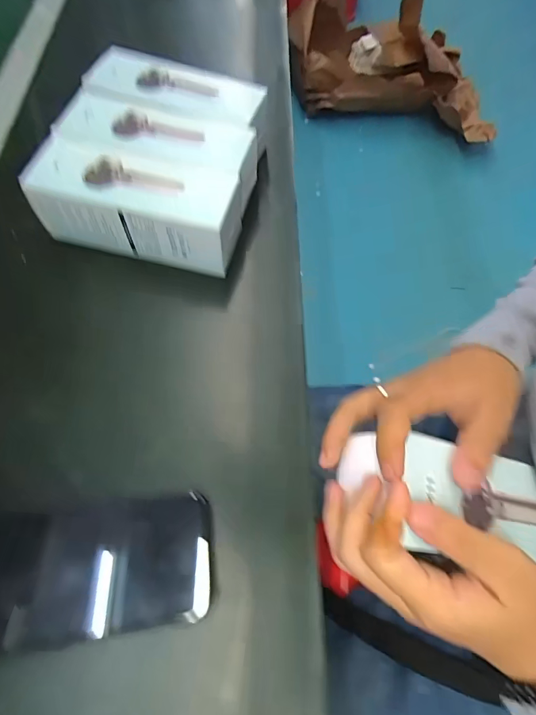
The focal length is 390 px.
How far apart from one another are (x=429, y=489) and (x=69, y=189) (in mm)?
330

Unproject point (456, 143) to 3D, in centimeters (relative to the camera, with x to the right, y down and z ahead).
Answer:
(82.8, -93.9, 169.3)

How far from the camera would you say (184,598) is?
230 millimetres

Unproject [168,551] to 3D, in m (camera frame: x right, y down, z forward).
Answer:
(-0.062, 0.120, 0.238)

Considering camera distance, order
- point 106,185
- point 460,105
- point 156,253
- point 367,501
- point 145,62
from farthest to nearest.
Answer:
point 460,105
point 145,62
point 156,253
point 106,185
point 367,501

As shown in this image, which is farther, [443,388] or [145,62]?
[145,62]

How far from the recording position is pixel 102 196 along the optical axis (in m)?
0.300

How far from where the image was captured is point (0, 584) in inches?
9.00

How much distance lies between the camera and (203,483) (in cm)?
43.6

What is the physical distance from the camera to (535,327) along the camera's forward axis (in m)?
0.276

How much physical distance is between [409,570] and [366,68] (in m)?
2.077

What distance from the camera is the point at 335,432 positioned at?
24.7 cm

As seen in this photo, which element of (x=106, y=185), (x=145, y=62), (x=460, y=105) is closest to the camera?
(x=106, y=185)

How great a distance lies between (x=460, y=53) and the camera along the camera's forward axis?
1.580 metres

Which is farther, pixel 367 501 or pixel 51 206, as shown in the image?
pixel 51 206

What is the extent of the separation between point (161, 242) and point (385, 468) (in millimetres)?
247

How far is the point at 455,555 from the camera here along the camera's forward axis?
191mm

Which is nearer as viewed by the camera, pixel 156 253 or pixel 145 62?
pixel 156 253

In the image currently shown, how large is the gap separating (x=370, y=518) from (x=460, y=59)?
6.723ft

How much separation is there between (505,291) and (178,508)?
109.39 inches

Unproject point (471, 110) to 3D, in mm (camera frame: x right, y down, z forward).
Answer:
(835, -1012, 1582)

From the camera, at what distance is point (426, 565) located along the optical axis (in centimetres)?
19.5

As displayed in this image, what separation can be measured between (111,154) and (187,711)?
388 mm
